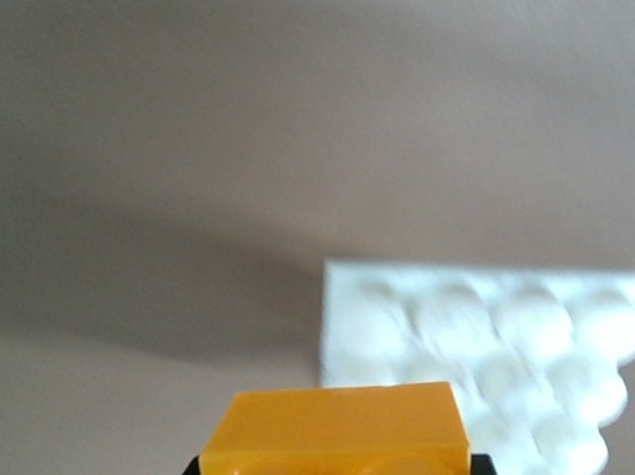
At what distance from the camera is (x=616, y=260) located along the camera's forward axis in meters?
0.227

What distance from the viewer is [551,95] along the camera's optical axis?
0.661ft

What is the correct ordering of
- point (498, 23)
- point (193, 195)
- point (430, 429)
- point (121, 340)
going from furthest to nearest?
1. point (121, 340)
2. point (193, 195)
3. point (498, 23)
4. point (430, 429)

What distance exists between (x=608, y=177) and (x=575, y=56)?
49 millimetres

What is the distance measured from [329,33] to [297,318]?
0.108 meters

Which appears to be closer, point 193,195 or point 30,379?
point 193,195

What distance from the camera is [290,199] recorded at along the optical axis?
215mm

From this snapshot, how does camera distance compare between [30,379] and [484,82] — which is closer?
[484,82]

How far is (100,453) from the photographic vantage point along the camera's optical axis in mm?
260

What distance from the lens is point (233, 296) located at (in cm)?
23.1

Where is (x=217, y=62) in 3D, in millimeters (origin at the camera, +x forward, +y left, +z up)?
(196, 32, 57)

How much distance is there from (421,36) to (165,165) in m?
0.098

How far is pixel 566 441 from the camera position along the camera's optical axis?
24.0 cm

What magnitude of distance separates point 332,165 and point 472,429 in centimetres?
12.6

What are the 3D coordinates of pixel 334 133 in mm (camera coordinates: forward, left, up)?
(206, -6, 36)

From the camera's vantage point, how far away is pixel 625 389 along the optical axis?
23.6 centimetres

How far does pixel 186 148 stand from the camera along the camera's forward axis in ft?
0.681

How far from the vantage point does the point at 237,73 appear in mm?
198

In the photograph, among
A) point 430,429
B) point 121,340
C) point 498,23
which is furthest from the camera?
point 121,340

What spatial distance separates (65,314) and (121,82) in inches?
3.65

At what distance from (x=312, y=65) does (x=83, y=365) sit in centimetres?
14.9

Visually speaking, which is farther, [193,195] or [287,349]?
[287,349]

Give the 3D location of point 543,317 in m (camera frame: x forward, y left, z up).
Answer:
(0.219, -0.088, -0.031)
